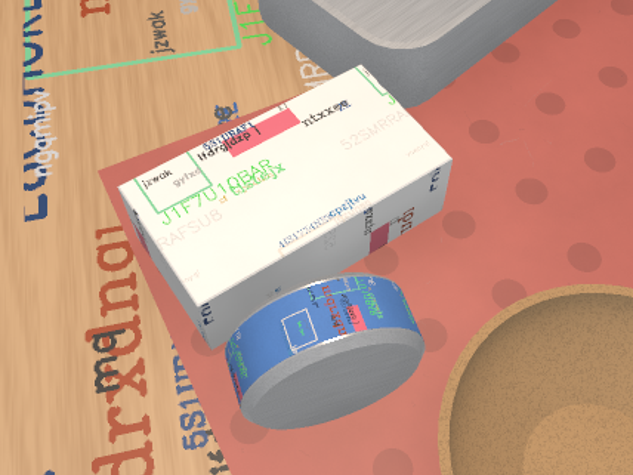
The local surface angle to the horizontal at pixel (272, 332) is 32 degrees.
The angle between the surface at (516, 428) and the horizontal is 35 degrees.
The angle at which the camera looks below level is 58 degrees.
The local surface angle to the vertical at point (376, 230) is 0 degrees.
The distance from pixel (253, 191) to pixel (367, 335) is 4 inches.
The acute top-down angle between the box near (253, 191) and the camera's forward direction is 58 degrees.
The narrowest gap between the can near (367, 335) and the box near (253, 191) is 1 inch.
